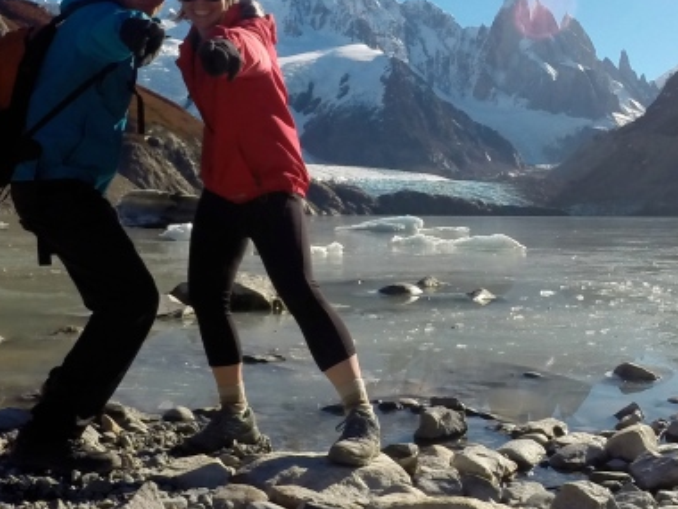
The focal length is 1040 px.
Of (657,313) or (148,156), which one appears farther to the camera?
(148,156)

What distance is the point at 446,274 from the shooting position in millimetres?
21819

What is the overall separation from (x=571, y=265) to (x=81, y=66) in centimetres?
2216

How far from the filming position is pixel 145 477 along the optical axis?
4510 millimetres

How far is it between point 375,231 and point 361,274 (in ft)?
86.0

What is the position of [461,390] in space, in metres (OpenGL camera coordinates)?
(0.93, -1.02, -8.15)

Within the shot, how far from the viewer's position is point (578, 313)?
46.7 feet

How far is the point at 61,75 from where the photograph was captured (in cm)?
427

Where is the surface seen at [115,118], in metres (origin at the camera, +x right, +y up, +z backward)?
(-0.97, 0.59, -4.44)

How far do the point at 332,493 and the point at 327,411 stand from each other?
272 cm

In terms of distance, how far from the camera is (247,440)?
5.17 meters

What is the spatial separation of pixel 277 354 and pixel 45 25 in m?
5.58

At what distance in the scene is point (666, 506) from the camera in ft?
14.9

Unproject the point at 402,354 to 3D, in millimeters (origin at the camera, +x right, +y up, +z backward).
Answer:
(592, -934, -10067)

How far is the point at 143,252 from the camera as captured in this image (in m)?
28.0

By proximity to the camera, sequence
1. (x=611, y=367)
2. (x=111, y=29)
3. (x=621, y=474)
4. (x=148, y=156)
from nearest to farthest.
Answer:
(x=111, y=29)
(x=621, y=474)
(x=611, y=367)
(x=148, y=156)

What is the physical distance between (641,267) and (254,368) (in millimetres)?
17852

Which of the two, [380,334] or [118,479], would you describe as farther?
[380,334]

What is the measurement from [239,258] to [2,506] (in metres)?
1.70

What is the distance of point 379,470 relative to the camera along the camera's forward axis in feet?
14.8

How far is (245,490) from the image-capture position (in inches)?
166

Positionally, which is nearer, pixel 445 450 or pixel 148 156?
pixel 445 450

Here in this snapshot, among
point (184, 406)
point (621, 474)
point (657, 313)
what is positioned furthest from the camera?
point (657, 313)
